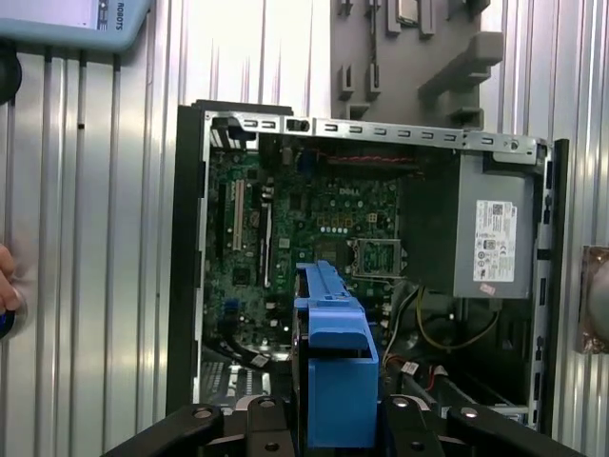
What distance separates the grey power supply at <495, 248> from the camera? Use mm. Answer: It's roughly 363 mm from the lens.
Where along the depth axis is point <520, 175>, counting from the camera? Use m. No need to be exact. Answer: 0.36 m.
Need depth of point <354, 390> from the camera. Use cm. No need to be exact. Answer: It's 11 cm away.
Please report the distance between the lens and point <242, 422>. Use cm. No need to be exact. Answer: Maybe 11 cm.
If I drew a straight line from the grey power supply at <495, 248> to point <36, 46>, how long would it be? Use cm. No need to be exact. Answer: The distance is about 58 cm.
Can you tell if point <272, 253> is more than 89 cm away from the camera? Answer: No
